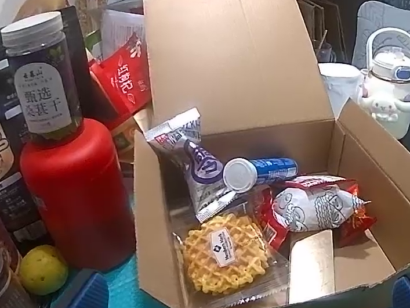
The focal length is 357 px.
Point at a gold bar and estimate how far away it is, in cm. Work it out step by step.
Location: (311, 265)
Opposite edges: (289, 267), (334, 266)
Span in the image = √((334 − 289)² + (267 − 266)²) = 45 px
Physical span ≈ 4.4 cm
Distance from the camera = focal length × physical span ÷ span in the image = 357 × 4.4 ÷ 45 = 34.9 cm
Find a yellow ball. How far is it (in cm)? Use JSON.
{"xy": [45, 270], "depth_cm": 32.4}
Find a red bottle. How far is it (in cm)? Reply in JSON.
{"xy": [73, 189], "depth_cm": 30.3}
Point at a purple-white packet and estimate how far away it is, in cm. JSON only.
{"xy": [190, 155], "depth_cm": 37.7}
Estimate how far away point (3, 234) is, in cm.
31.5
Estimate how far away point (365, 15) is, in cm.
86.5
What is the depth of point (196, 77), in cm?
44.0
